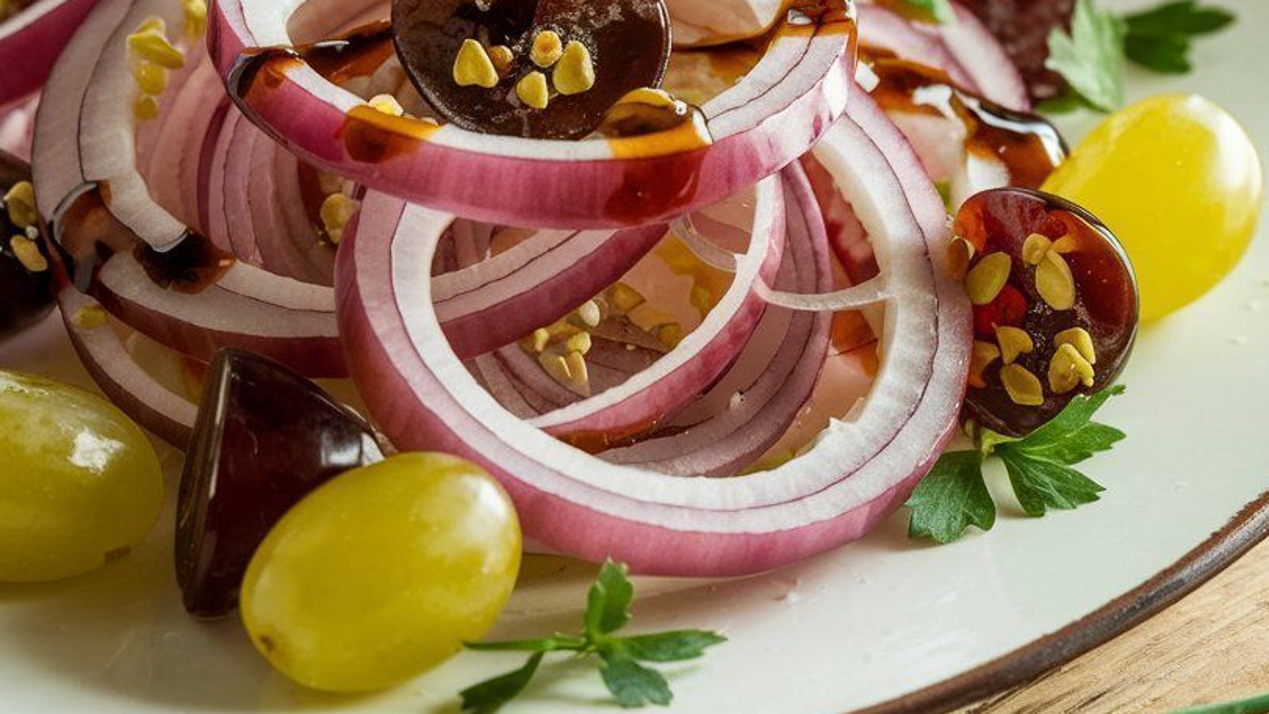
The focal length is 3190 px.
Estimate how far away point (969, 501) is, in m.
0.290
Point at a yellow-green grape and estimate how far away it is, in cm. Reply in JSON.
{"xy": [382, 572], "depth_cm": 26.5}
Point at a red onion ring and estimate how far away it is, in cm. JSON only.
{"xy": [647, 497], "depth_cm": 27.6}
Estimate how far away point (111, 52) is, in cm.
30.9
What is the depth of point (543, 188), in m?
0.276
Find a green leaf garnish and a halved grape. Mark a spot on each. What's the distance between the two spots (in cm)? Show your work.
Green leaf garnish: at (595, 647), depth ≈ 27.1 cm
Halved grape: at (252, 470), depth ≈ 27.2 cm
Difference across the image ≈ 3.3 cm
Depth difference = 27.2 - 27.1 = 0.1 cm
Distance = √(difference across the image² + depth difference²) = √(3.3² + 0.1²) = 3.3 cm
